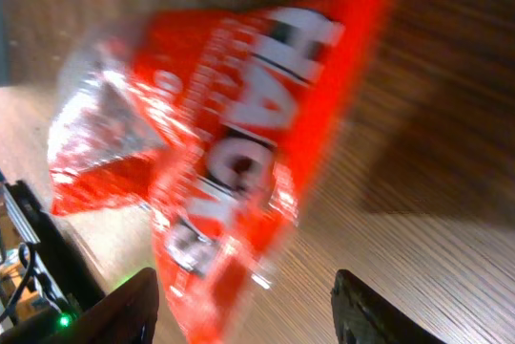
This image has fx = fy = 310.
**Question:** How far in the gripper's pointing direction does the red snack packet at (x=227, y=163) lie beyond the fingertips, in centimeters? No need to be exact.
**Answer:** ~1 centimetre

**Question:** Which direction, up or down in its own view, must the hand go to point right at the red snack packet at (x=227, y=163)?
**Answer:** up

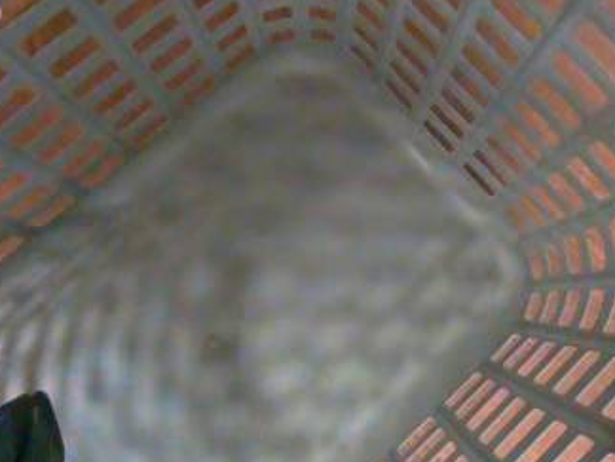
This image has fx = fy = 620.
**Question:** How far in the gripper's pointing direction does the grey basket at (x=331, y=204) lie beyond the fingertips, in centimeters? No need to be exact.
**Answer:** ~28 centimetres

